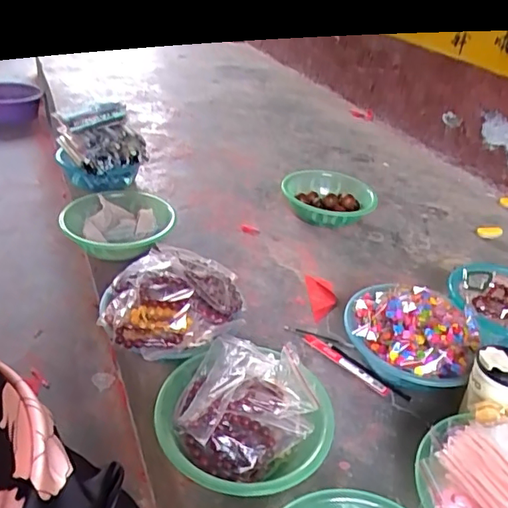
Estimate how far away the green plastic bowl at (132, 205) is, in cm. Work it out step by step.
Edge pixels: (58, 225), (177, 218)
True size ≈ 27.2 cm
Size in pixels = √((177 − 58)² + (225 − 218)²) = 119 px
Focal length ≈ 520 px
Distance = focal length × true size ÷ size in pixels = 520 × 27.2 ÷ 119 = 118.9 cm
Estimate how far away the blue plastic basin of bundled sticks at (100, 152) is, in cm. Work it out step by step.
Edge pixels: (55, 154), (148, 154)
True size ≈ 24.8 cm
Size in pixels = 148 − 55 = 93 px
Distance = focal length × true size ÷ size in pixels = 520 × 24.8 ÷ 93 = 138.7 cm
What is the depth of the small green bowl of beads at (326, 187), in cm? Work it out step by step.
Edge pixels: (281, 189), (377, 203)
True size ≈ 25.2 cm
Size in pixels = √((377 − 281)² + (203 − 189)²) = 97 px
Distance = focal length × true size ÷ size in pixels = 520 × 25.2 ÷ 97 = 135.1 cm
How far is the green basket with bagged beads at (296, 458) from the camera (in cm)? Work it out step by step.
Edge pixels: (153, 420), (334, 420)
True size ≈ 25.1 cm
Size in pixels = 334 − 153 = 181 px
Distance = focal length × true size ÷ size in pixels = 520 × 25.1 ÷ 181 = 72.1 cm
